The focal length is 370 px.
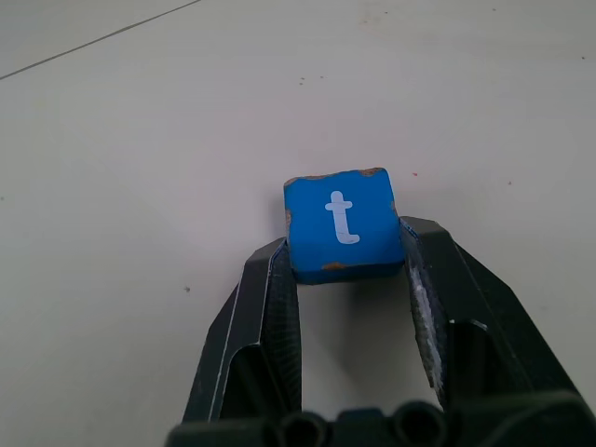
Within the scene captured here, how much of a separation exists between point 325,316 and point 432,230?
3.7cm

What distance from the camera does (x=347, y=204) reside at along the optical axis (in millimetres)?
105

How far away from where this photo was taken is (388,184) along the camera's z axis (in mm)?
106

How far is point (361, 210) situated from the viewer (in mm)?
103

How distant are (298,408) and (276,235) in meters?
0.053

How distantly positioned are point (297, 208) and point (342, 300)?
0.095ft

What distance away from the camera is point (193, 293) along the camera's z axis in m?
0.109

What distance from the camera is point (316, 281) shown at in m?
0.100

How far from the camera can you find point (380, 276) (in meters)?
0.099

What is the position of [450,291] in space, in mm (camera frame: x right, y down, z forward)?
(29, 13, 67)

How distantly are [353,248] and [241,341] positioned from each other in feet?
0.144

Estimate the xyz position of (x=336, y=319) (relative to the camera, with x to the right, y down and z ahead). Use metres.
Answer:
(0.012, 0.026, 0.099)

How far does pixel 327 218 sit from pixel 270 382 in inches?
1.96

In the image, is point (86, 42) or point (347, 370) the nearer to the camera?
point (347, 370)

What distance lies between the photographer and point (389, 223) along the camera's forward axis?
0.327ft

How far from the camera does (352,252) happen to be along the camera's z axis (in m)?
0.097

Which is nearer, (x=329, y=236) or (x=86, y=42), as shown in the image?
(x=329, y=236)

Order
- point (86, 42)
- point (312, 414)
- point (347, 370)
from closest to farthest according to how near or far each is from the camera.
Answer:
point (312, 414), point (347, 370), point (86, 42)

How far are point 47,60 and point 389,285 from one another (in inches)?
7.98

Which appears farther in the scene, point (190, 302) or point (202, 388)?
point (190, 302)

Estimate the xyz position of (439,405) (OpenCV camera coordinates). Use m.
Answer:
(0.034, 0.042, 0.084)

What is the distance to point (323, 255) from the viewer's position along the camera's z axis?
0.099 meters

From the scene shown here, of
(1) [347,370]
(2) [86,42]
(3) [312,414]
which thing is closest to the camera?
(3) [312,414]
